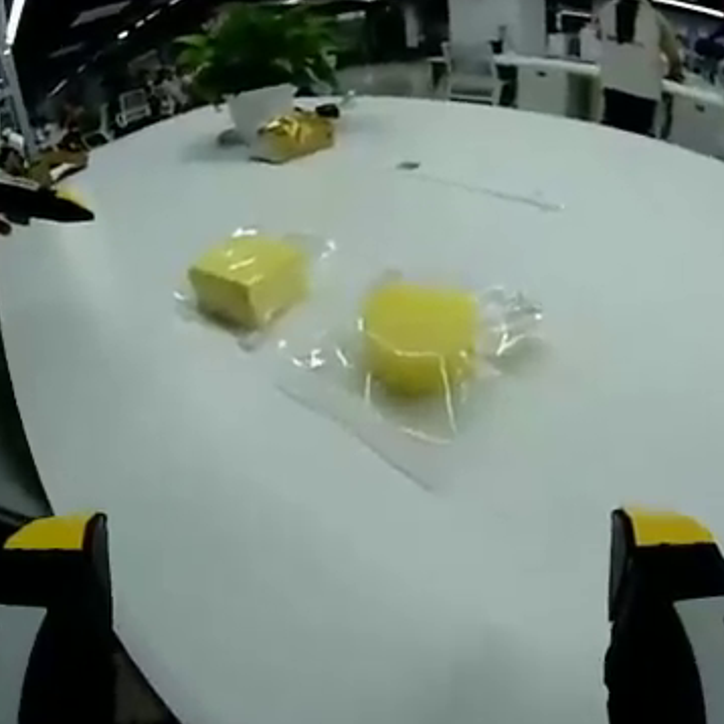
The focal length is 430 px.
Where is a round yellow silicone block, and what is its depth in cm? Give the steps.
Pixel: (419, 328)
Opposite edges: (365, 339), (474, 339)
Size in pixels = 474 - 365 = 109 px
Real size: about 6.7 cm
Distance from the camera = focal length * real size / size in pixels = 430 * 6.7 / 109 = 26.4 cm
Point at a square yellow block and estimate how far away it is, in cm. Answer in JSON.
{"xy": [247, 278], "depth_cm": 32.7}
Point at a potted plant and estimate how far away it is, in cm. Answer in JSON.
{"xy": [261, 53], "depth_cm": 72.3}
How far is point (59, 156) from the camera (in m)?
1.192
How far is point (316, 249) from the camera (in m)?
0.437
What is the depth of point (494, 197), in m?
0.505
